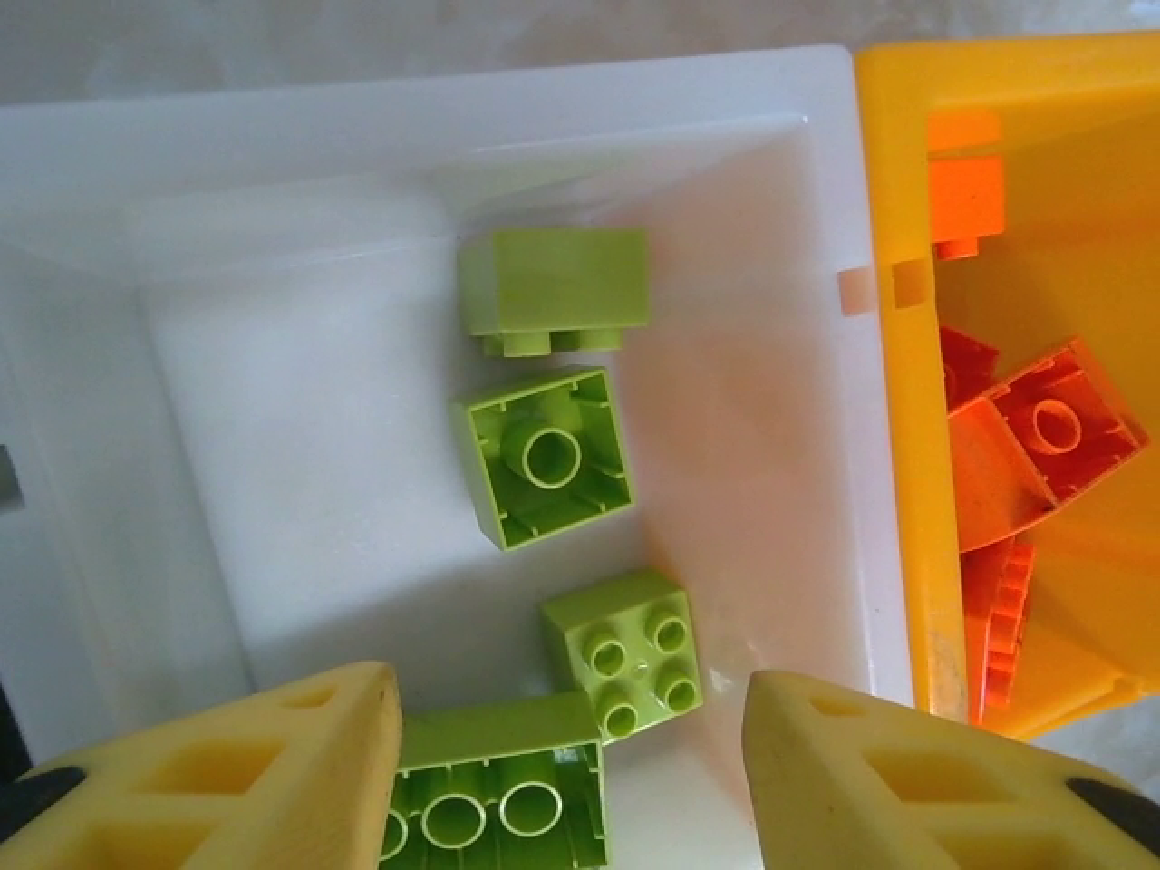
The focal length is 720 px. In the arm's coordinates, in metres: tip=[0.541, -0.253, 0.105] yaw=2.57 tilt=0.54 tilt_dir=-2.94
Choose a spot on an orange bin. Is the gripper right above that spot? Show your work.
Orange bin: at (898, 417)
Where the gripper would land: (438, 557)
Error right in the picture ~ 0.056 m
Error up in the picture ~ 0.036 m
Picture right, in the arm's axes = (cos(yaw), sin(yaw)) = (cos(2.57), sin(2.57)) = (-0.841, 0.541)
Picture up, in the arm's axes = (-sin(yaw), cos(yaw)) = (-0.541, -0.841)
Move = error right * picture right + error up * picture up = 0.056 * (-0.841, 0.541) + 0.036 * (-0.541, -0.841) = (-0.067, 0.000) m
New position = tip + move = (0.541, -0.253) + (-0.067, 0.000) = (0.474, -0.253) m
Length of the move = sqrt((-0.067)**2 + 0.000**2) = 0.067 m
Lined up (within 0.02 m)? 0.067 >= 0.02, so no
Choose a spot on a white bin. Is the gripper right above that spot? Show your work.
White bin: at (363, 164)
Where the gripper would land: (438, 557)
Error right in the picture ~ -0.025 m
Error up in the picture ~ 0.067 m
Picture right, in the arm's axes = (cos(yaw), sin(yaw)) = (cos(2.57), sin(2.57)) = (-0.841, 0.541)
Picture up, in the arm's axes = (-sin(yaw), cos(yaw)) = (-0.541, -0.841)
Move = error right * picture right + error up * picture up = -0.025 * (-0.841, 0.541) + 0.067 * (-0.541, -0.841) = (-0.015, -0.070) m
New position = tip + move = (0.541, -0.253) + (-0.015, -0.070) = (0.526, -0.323) m
Length of the move = sqrt((-0.015)**2 + (-0.070)**2) = 0.072 m
Lined up (within 0.02 m)? 0.072 >= 0.02, so no
